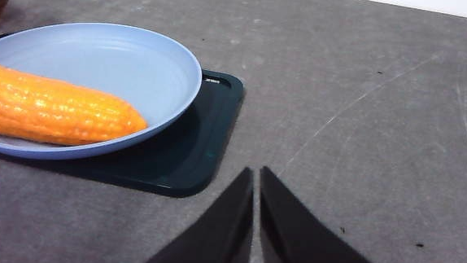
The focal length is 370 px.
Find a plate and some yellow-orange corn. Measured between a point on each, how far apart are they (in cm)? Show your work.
Plate: at (135, 63), depth ≈ 38.0 cm
Yellow-orange corn: at (32, 107), depth ≈ 25.1 cm
Difference across the image ≈ 4.8 cm
Depth difference = 38.0 - 25.1 = 12.9 cm
Total distance = sqrt(difference across the image^2 + depth difference^2) = sqrt(4.8^2 + 12.9^2) = 13.8 cm
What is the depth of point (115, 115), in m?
0.260
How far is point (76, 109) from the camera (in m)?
0.255
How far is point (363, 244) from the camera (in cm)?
24.6
